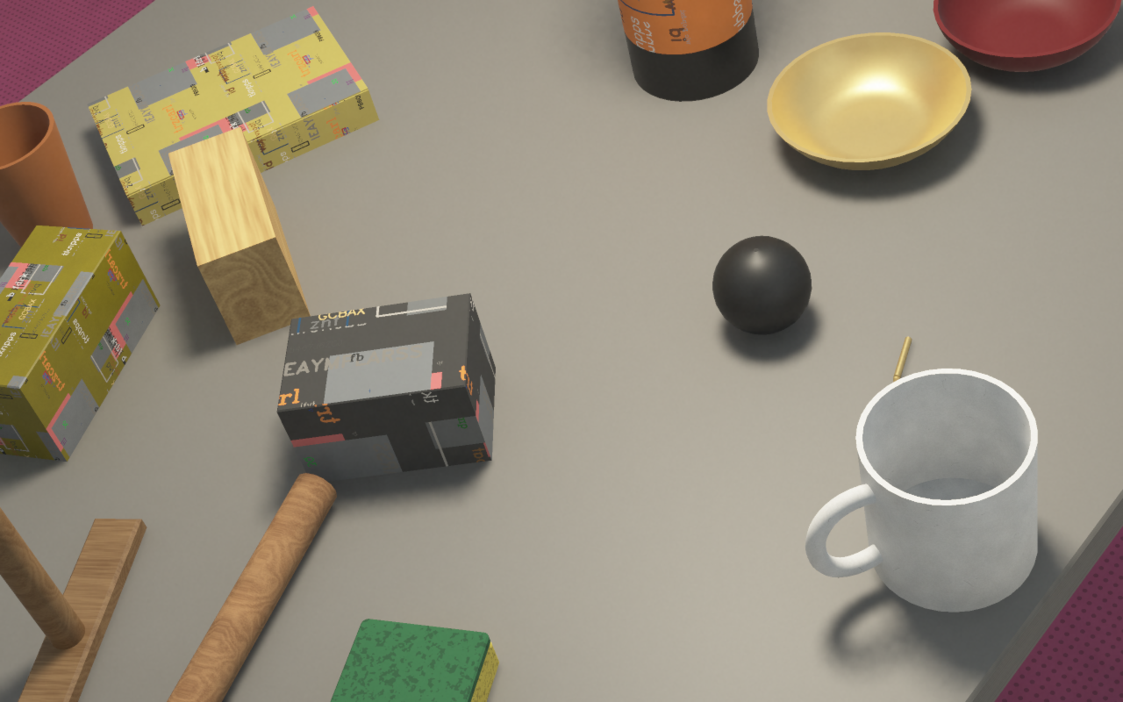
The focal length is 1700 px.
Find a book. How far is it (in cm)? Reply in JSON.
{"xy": [226, 90], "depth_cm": 121.8}
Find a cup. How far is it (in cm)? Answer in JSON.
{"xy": [36, 175], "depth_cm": 111.4}
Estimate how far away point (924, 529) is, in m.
0.796
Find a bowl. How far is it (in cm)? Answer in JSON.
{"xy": [869, 100], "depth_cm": 110.7}
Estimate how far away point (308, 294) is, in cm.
109.5
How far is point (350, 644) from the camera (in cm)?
89.9
